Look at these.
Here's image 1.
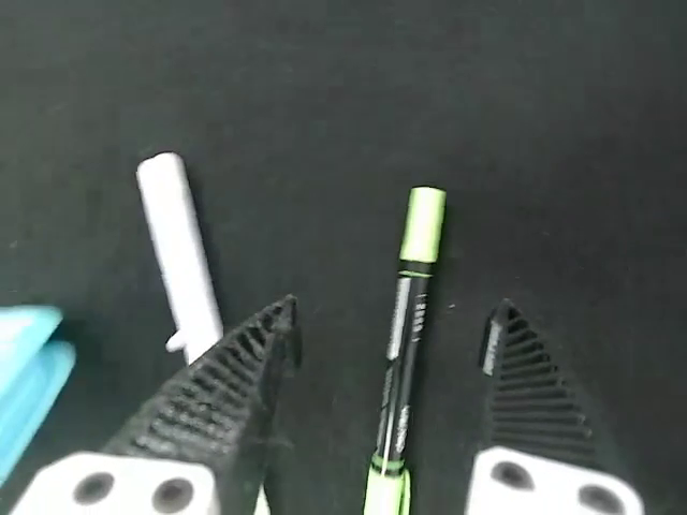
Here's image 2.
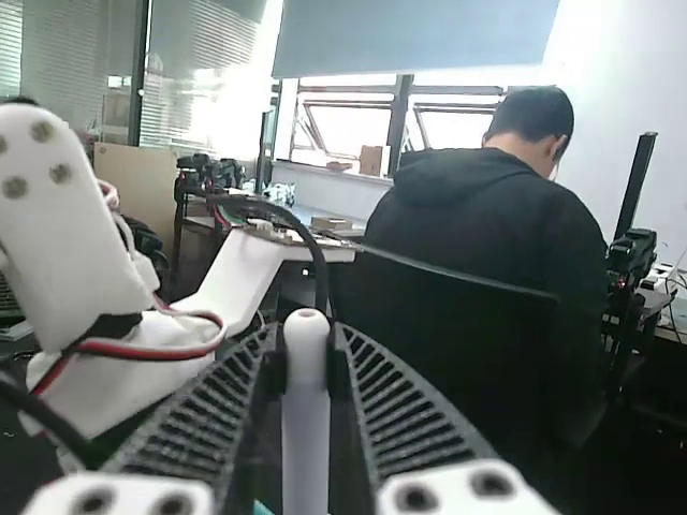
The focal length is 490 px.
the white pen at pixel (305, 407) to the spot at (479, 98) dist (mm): 2509
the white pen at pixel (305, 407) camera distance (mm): 130
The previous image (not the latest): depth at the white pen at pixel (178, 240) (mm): 180
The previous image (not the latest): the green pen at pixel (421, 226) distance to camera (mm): 168
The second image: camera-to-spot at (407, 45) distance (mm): 2269
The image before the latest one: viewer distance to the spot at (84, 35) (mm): 192
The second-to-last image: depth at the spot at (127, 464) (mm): 77
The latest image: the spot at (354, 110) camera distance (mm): 2830
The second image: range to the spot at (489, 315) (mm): 652
